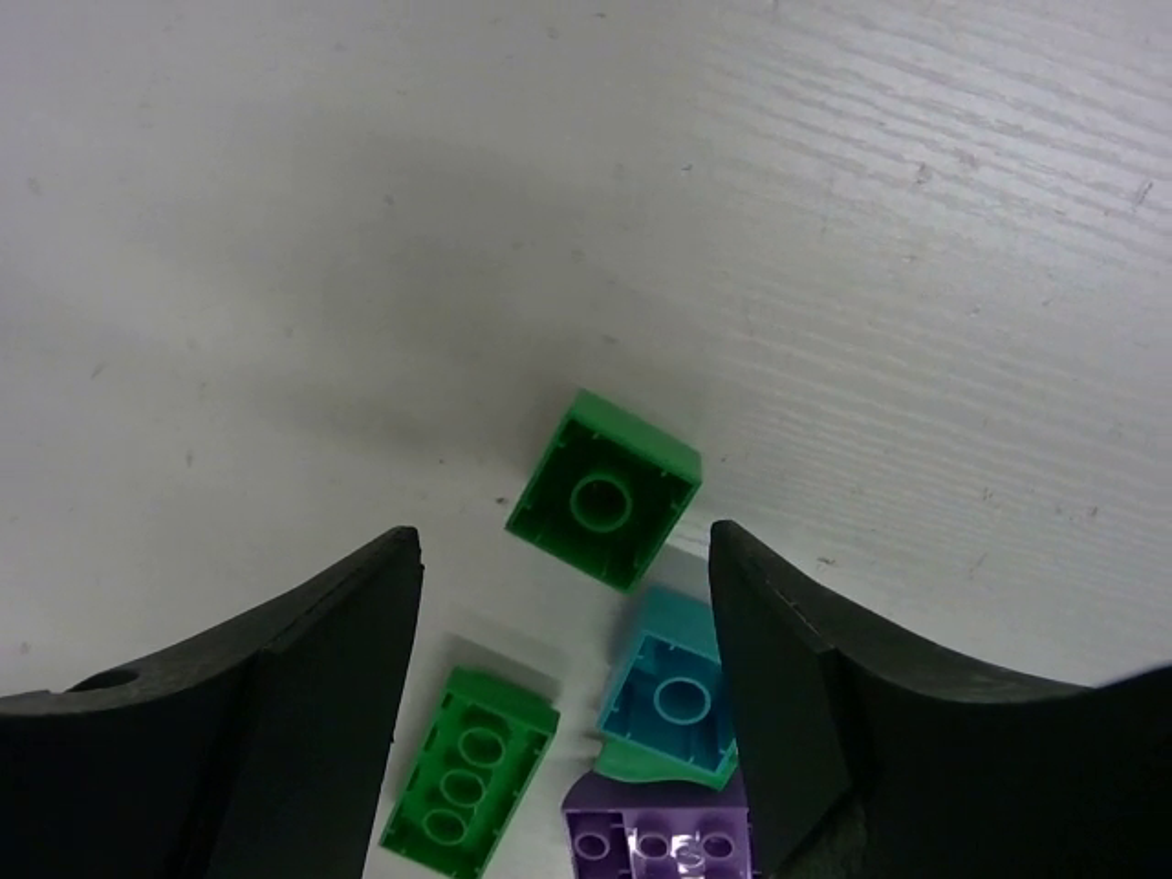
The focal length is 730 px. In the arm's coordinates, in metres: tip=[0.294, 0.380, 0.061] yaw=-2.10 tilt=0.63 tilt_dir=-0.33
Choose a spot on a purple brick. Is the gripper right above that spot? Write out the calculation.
Purple brick: at (669, 828)
Where the gripper would land: (571, 522)
Offset right in the image ≈ 0.022 m
Offset up in the image ≈ -0.085 m
Image right, in the arm's axes = (cos(yaw), sin(yaw)) = (cos(-2.10), sin(-2.10)) = (-0.505, -0.863)
Image up, in the arm's axes = (-sin(yaw), cos(yaw)) = (0.863, -0.505)
Move = offset right × image right + offset up × image up = 0.022 × (-0.505, -0.863) + (-0.085) × (0.863, -0.505) = (-0.084, 0.024) m
Target = tip + move = (0.294, 0.380) + (-0.084, 0.024) = (0.210, 0.404) m
Length of the move = √((-0.084)² + 0.024²) = 0.087 m
Lined up (within 0.02 m)? 0.087 ≥ 0.02, so no
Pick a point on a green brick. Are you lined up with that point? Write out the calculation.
Green brick: at (489, 733)
Where the gripper would land: (571, 522)
Offset right in the image ≈ -0.027 m
Offset up in the image ≈ -0.068 m
Image right, in the arm's axes = (cos(yaw), sin(yaw)) = (cos(-2.10), sin(-2.10)) = (-0.505, -0.863)
Image up, in the arm's axes = (-sin(yaw), cos(yaw)) = (0.863, -0.505)
Move = offset right × image right + offset up × image up = -0.027 × (-0.505, -0.863) + (-0.068) × (0.863, -0.505) = (-0.045, 0.058) m
Target = tip + move = (0.294, 0.380) + (-0.045, 0.058) = (0.249, 0.438) m
Length of the move = √((-0.045)² + 0.058²) = 0.073 m
Lined up (within 0.02 m)? 0.073 ≥ 0.02, so no
